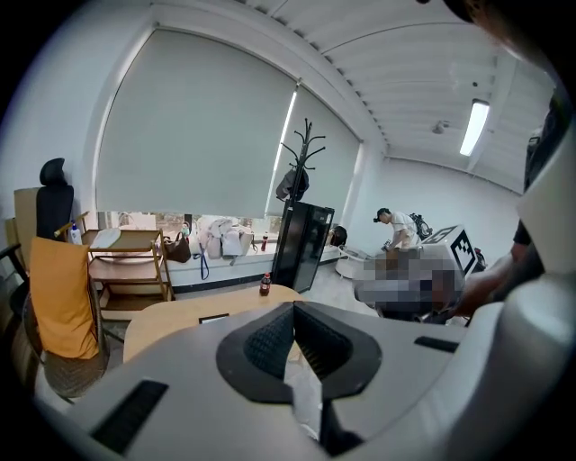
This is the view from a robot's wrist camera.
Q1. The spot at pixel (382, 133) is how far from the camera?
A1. roughly 210.7 centimeters

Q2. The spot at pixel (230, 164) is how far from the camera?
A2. roughly 117.6 centimeters

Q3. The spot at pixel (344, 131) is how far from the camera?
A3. roughly 187.4 centimeters

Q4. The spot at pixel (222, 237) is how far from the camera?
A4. roughly 120.3 centimeters

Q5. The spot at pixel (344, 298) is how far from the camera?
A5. roughly 162.4 centimeters

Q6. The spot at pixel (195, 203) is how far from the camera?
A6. roughly 110.7 centimeters

